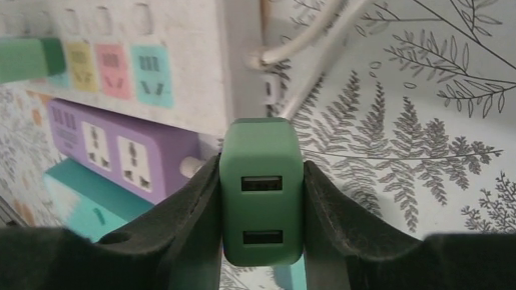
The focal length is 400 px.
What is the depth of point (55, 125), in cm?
32.9
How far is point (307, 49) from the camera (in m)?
0.19
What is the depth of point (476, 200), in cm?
15.5
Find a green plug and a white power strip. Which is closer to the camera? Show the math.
Green plug: at (261, 160), depth ≈ 11.5 cm
White power strip: at (156, 52), depth ≈ 21.1 cm
Comparison: 11.5 < 21.1
Answer: green plug
